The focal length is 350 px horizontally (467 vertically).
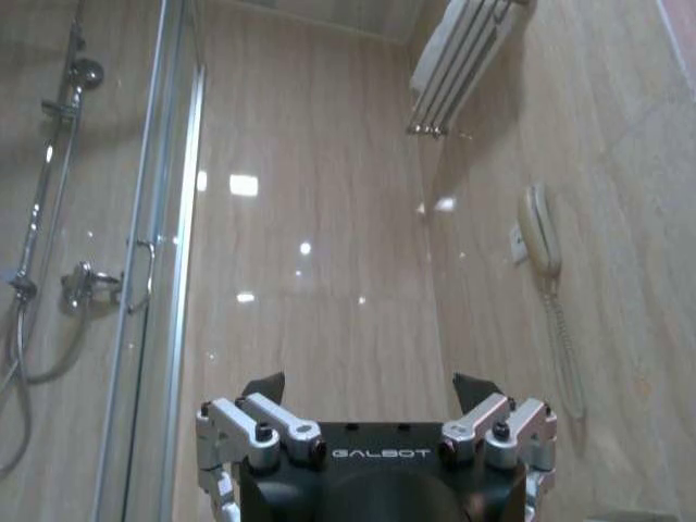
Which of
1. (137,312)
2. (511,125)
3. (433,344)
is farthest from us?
(433,344)

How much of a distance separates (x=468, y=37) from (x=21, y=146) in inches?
60.13

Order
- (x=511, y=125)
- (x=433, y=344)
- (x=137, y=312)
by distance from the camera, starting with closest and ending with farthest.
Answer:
(x=137, y=312)
(x=511, y=125)
(x=433, y=344)

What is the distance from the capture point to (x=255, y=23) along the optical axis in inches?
65.06

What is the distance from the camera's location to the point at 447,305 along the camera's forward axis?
138.8 cm

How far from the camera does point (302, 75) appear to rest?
5.372 ft

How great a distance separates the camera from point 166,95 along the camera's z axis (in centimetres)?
102.2

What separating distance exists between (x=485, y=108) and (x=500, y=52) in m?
0.13

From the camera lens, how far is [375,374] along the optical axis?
1.33 m

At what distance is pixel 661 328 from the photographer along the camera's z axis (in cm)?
66.4

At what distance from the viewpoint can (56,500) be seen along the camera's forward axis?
38.44 inches

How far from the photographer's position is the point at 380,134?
1.66 m

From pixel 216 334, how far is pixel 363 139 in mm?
896

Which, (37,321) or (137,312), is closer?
(137,312)

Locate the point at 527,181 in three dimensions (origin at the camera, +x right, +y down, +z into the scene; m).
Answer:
(0.503, -0.180, 1.012)

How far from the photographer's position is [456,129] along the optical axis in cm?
138.5

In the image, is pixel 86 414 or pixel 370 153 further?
pixel 370 153

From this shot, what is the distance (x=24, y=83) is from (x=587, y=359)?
1.90 m

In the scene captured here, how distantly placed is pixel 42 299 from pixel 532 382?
1.49 meters

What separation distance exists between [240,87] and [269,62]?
0.17 metres

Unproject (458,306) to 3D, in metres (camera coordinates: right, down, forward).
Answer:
(0.394, 0.115, 1.315)

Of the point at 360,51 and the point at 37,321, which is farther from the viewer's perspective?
the point at 360,51

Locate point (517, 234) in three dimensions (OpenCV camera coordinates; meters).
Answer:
(0.485, -0.067, 1.041)
